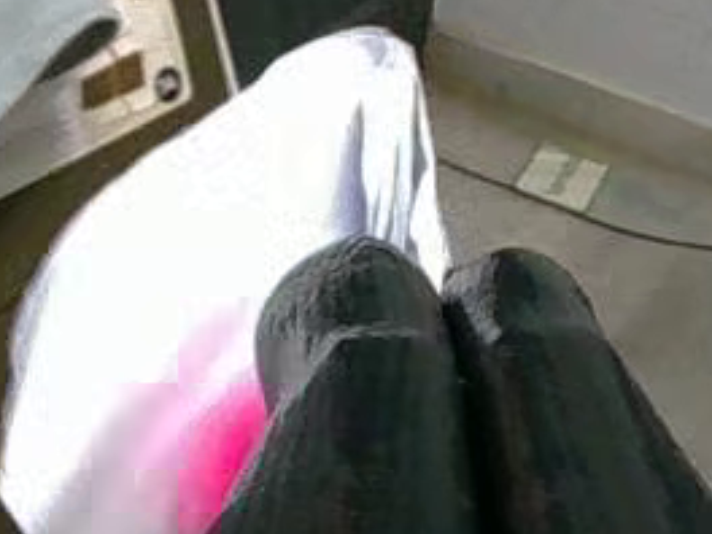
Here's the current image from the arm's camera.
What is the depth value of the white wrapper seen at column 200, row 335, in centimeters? 12.0 centimeters
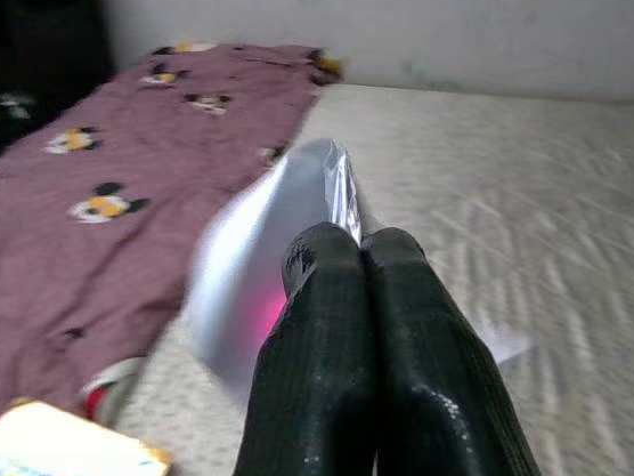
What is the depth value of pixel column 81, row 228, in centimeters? 77.5 centimeters
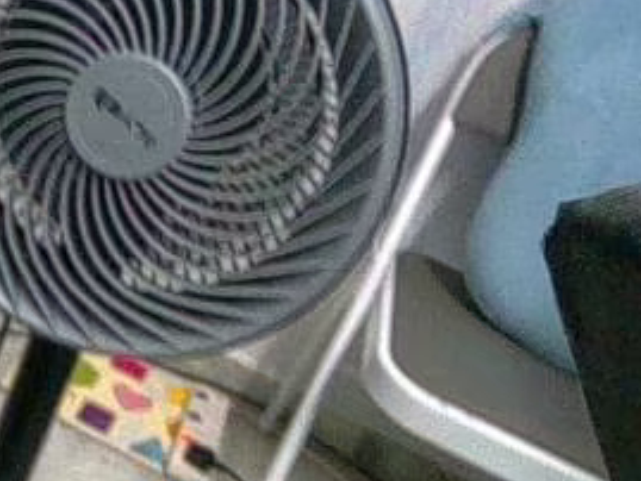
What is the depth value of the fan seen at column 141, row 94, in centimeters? 45.1 centimeters
